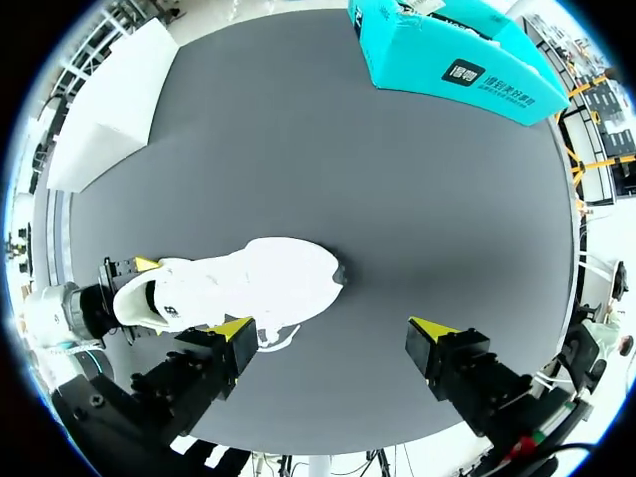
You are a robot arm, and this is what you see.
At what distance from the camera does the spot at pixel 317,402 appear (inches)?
In this image, the depth of the spot at pixel 317,402 is roughly 10.5 inches.

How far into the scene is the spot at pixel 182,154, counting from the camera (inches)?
The spot at pixel 182,154 has a depth from the camera of 10.4 inches.

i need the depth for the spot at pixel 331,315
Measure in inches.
The image puts the spot at pixel 331,315 at a depth of 10.3 inches.

